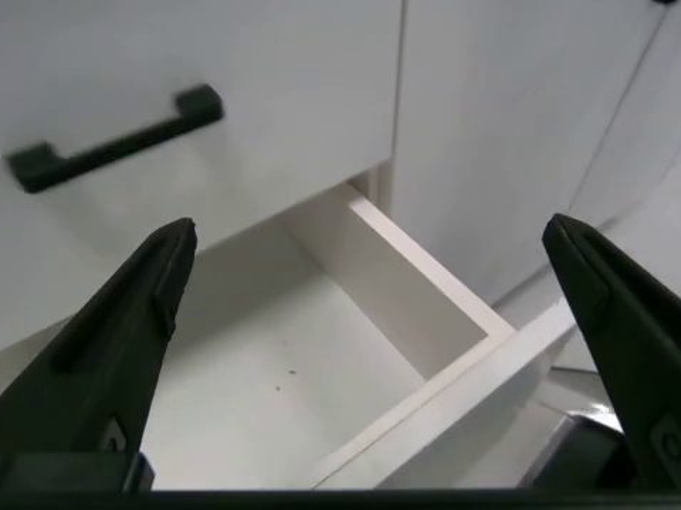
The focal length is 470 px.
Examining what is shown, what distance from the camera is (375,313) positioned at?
0.468m

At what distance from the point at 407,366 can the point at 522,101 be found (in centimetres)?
27.8

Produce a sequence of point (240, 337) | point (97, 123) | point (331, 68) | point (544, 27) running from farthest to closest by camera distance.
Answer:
point (240, 337), point (544, 27), point (331, 68), point (97, 123)

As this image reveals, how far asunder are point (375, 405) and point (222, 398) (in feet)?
0.472

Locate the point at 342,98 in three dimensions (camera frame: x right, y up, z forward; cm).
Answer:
(0.1, 10.4, 31.2)

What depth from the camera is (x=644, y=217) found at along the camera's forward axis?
1052mm

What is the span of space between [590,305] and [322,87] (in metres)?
0.231

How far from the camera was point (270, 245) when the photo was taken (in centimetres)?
55.6

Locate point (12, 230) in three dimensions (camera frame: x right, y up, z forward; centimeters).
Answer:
(-16.5, 1.2, 23.2)

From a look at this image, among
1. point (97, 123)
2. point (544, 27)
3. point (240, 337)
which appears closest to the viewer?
point (97, 123)

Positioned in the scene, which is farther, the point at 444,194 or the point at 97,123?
the point at 444,194

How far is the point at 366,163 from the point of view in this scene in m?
0.361

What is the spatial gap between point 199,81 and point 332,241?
0.243 metres

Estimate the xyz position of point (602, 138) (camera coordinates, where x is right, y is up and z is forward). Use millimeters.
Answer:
(345, 154, 612)

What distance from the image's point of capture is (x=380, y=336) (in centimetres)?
47.6

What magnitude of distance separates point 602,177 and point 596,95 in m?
0.215

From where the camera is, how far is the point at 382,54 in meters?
0.310

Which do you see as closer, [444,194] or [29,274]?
[29,274]

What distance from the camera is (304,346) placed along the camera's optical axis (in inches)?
18.45

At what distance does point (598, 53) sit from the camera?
474 millimetres

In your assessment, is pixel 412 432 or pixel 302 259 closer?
pixel 412 432

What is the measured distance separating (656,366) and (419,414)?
20.4 centimetres

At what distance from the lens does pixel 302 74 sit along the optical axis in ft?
0.925
